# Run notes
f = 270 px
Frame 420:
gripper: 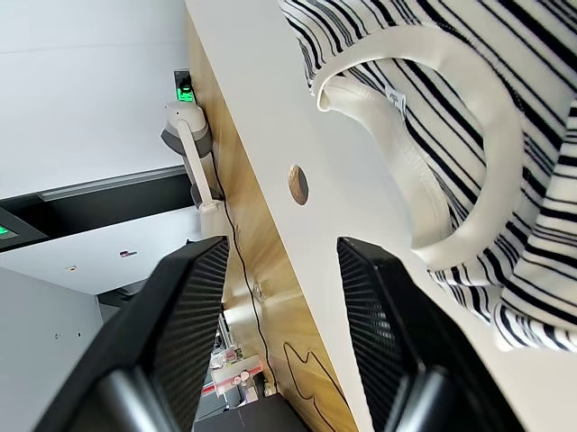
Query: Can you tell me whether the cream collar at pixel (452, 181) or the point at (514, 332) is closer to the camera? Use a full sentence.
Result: Between the point at (514, 332) and the cream collar at pixel (452, 181), the nearer to the camera turns out to be the point at (514, 332).
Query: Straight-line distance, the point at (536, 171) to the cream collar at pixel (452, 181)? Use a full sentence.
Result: As the crow flies, the point at (536, 171) to the cream collar at pixel (452, 181) is 3.8 cm.
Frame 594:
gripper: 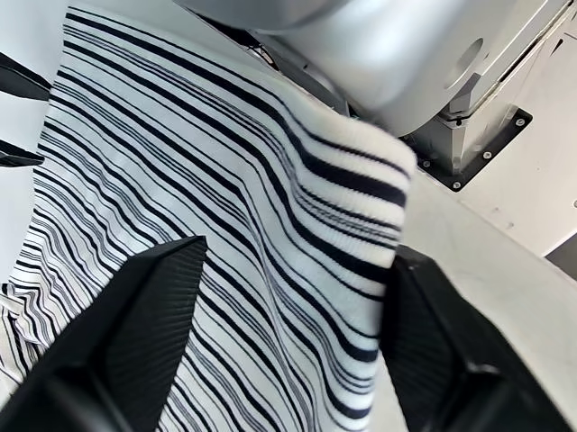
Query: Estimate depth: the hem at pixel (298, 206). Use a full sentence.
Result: The depth of the hem at pixel (298, 206) is 9.0 cm.
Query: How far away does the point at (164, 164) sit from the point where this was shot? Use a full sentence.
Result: The distance from the camera to the point at (164, 164) is 15.2 cm.
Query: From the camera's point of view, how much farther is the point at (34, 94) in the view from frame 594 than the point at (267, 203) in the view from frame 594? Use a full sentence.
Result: Seen from the camera, the point at (34, 94) in the view from frame 594 lies further off than the point at (267, 203) in the view from frame 594 by about 8.0 cm.
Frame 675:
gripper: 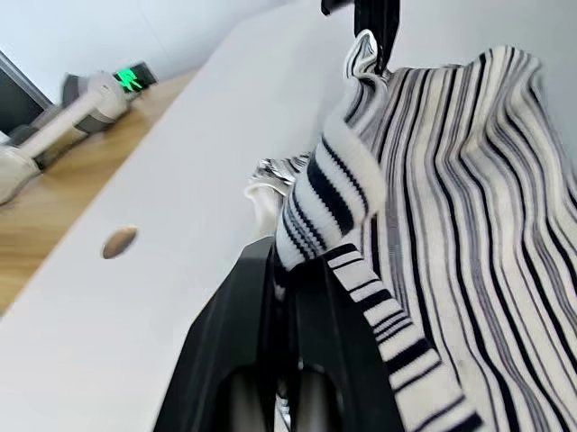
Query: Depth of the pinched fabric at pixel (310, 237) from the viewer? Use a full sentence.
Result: The pinched fabric at pixel (310, 237) appears at a camera distance of 6.4 cm.
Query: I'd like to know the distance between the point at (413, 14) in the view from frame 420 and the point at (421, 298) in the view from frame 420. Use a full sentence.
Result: A string stretched from the point at (413, 14) in the view from frame 420 to the point at (421, 298) in the view from frame 420 would measure 15.3 cm.
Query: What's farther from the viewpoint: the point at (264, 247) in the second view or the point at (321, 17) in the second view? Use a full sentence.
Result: Of the point at (264, 247) in the second view and the point at (321, 17) in the second view, the camera is farther from the point at (264, 247) in the second view.
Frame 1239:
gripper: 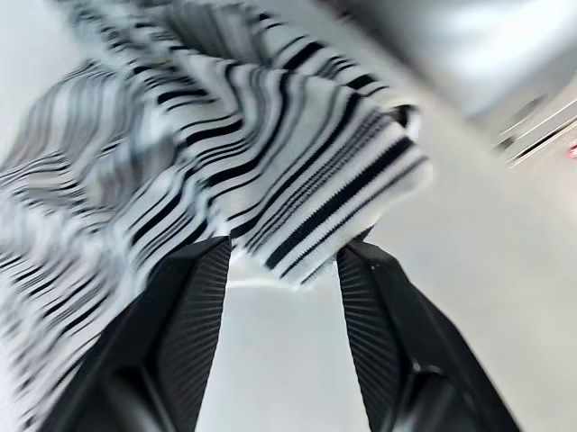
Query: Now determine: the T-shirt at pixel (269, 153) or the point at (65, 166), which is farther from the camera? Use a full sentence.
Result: Of the T-shirt at pixel (269, 153) and the point at (65, 166), the one sitting further away is the point at (65, 166).
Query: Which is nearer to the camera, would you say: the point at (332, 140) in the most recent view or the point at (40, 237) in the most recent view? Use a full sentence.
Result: Between the point at (332, 140) in the most recent view and the point at (40, 237) in the most recent view, the one more in the foreground is the point at (332, 140) in the most recent view.
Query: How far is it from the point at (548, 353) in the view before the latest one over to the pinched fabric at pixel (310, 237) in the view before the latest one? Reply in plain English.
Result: Straight-line distance, the point at (548, 353) in the view before the latest one to the pinched fabric at pixel (310, 237) in the view before the latest one: 13.8 cm.
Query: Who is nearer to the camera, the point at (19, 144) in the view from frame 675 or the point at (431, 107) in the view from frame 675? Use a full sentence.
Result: From the camera's viewpoint, the closer of the point at (19, 144) in the view from frame 675 and the point at (431, 107) in the view from frame 675 is the point at (431, 107) in the view from frame 675.
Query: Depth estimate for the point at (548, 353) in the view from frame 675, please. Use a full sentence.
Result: The estimated depth of the point at (548, 353) in the view from frame 675 from the camera is 12.3 cm.
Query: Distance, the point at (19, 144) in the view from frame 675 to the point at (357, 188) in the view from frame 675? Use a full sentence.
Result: A string stretched from the point at (19, 144) in the view from frame 675 to the point at (357, 188) in the view from frame 675 would measure 74.9 cm.
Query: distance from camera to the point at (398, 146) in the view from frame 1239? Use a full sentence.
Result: The range from the camera to the point at (398, 146) in the view from frame 1239 is 8.3 cm.
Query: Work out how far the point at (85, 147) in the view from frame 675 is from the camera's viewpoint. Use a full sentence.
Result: The camera is separated from the point at (85, 147) in the view from frame 675 by 58.3 cm.
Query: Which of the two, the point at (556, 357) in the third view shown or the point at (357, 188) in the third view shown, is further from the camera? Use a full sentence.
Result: Comparing the point at (357, 188) in the third view shown and the point at (556, 357) in the third view shown, the more distant object is the point at (556, 357) in the third view shown.
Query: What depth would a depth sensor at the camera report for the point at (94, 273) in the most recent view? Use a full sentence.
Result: In camera coordinates, the point at (94, 273) in the most recent view has a depth of 17.7 cm.
